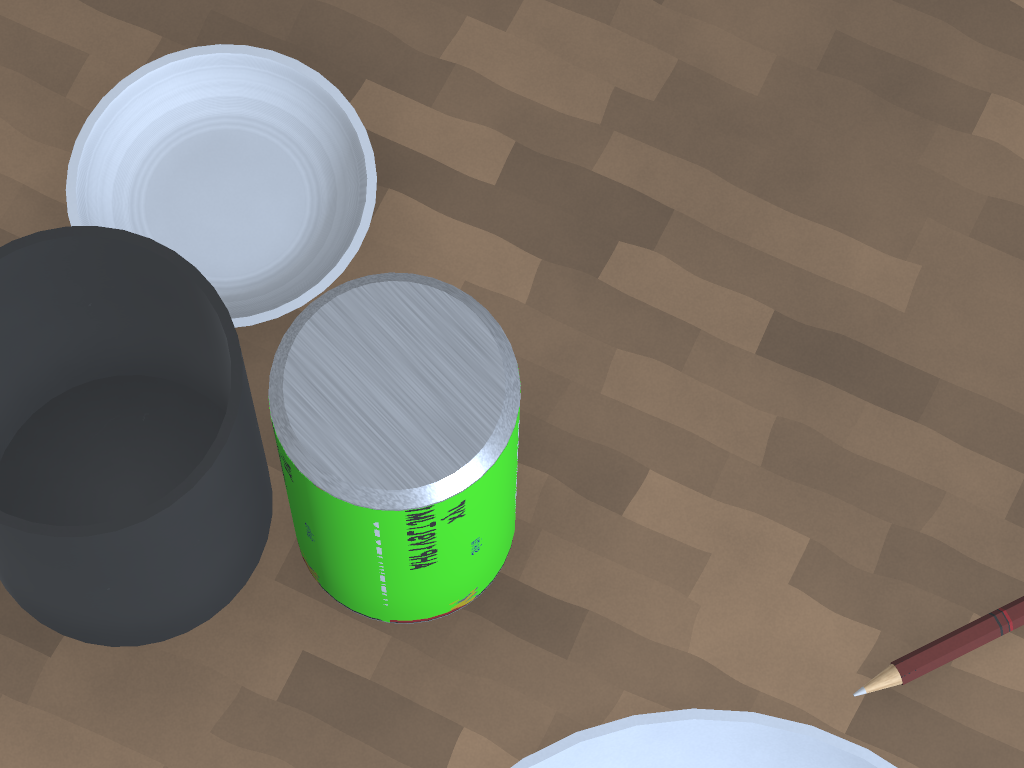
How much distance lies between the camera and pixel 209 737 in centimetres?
81.9

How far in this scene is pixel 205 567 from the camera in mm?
788

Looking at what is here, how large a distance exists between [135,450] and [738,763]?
0.206m

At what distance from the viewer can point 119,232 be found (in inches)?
29.53

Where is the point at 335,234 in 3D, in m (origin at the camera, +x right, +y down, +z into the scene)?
(-0.055, -0.046, 0.863)

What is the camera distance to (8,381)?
814mm

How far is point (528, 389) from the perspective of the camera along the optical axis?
85.7 centimetres

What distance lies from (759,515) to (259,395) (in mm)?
157

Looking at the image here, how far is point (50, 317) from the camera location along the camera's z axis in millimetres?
797

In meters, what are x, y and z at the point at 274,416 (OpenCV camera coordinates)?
(-0.062, 0.008, 0.727)

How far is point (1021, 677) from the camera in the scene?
82.8cm

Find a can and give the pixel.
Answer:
(398, 444)

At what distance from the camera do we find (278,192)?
0.874 m

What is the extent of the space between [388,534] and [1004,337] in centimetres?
22.9

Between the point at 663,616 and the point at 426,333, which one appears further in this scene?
the point at 663,616

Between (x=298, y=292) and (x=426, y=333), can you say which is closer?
(x=426, y=333)

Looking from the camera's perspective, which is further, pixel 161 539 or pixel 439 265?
pixel 439 265

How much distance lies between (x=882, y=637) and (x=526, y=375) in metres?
0.134
